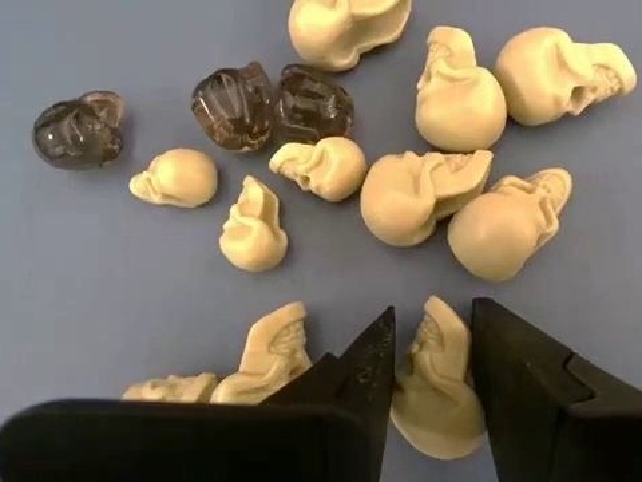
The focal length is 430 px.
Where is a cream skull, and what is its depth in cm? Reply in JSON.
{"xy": [558, 74], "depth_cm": 10.2}
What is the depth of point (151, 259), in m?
0.119
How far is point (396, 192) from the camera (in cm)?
9.8
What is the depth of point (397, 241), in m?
0.103
